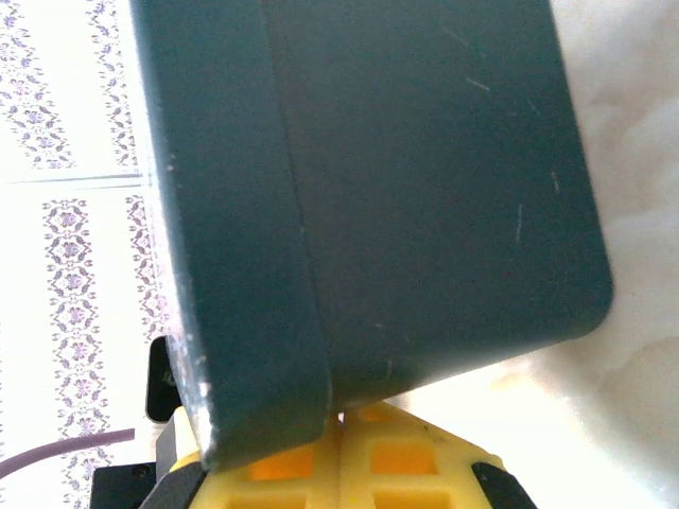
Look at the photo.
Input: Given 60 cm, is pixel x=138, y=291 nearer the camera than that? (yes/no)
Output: No.
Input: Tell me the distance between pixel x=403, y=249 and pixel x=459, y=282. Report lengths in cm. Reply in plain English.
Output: It comes to 1.1 cm.
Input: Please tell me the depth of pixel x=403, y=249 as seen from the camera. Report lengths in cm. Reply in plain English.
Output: Pixel x=403, y=249 sits about 6.5 cm away.
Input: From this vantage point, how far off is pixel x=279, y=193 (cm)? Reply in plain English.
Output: 5.6 cm.
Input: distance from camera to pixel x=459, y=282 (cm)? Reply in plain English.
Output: Its depth is about 6.7 cm.
